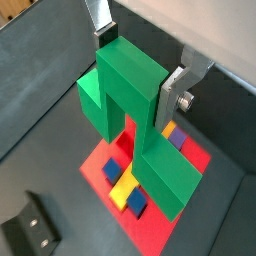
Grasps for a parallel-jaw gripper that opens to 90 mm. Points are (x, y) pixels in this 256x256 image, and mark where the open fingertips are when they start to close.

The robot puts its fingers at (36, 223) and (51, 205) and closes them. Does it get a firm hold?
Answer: Yes

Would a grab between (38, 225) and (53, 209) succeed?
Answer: Yes

